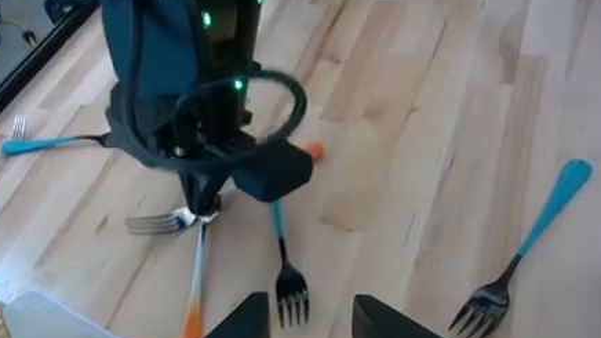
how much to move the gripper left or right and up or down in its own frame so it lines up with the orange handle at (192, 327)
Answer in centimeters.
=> left 7.7 centimeters and down 14.5 centimeters
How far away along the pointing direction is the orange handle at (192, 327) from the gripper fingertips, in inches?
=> 9.0 inches
